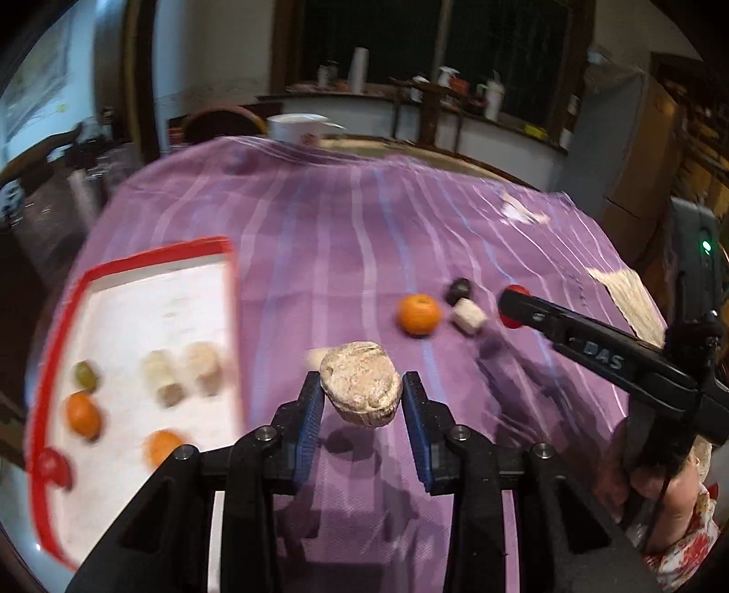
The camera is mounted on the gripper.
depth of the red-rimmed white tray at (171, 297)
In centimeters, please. 22.6 cm
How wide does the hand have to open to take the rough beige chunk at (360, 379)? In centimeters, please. 2.8 cm
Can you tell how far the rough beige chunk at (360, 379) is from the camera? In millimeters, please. 102 mm
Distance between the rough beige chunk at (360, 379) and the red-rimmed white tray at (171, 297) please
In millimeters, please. 226 mm
